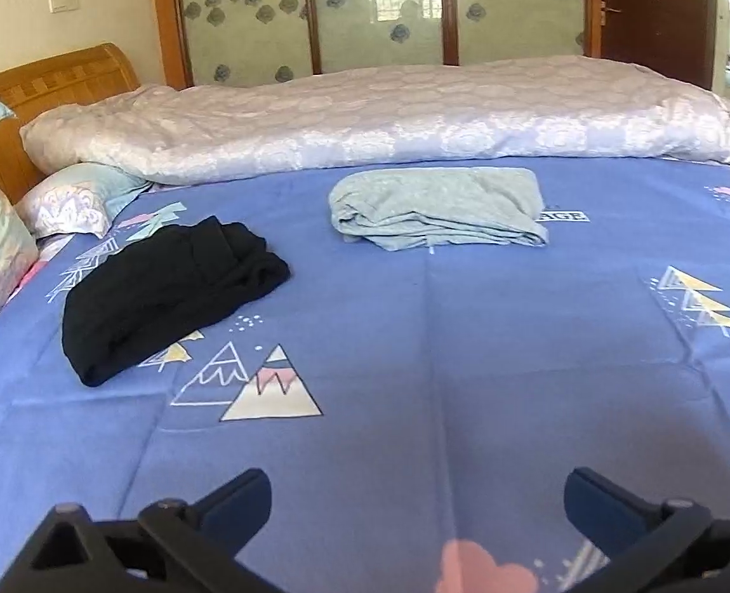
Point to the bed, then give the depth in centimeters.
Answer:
(476,321), 43.3 centimeters

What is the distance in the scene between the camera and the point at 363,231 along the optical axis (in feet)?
1.866

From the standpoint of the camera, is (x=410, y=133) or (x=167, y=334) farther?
(x=410, y=133)

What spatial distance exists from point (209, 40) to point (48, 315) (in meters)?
1.734

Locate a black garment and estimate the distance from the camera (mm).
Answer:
[165,296], 484 mm

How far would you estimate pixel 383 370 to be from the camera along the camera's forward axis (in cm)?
39.0

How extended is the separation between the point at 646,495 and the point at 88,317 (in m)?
0.554

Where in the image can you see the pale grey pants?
[438, 207]

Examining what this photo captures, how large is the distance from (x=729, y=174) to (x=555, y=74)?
59.1cm

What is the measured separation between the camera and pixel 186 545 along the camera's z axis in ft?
0.237

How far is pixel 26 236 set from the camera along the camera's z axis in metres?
0.723

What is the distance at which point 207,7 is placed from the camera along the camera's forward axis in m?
1.728

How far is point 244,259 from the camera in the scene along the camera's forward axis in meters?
0.534

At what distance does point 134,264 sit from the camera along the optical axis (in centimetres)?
53.6

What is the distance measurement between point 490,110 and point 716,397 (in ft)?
2.401

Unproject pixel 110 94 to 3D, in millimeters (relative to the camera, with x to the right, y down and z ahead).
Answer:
(-857, -694, 1300)

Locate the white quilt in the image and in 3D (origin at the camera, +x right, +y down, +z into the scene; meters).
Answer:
(400, 112), at (0.065, -0.394, 0.947)

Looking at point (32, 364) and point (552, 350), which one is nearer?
point (552, 350)

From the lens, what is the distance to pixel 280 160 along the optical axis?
891mm

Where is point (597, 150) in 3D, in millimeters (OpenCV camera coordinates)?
(439, -299, 809)

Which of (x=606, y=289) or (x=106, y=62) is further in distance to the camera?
(x=106, y=62)
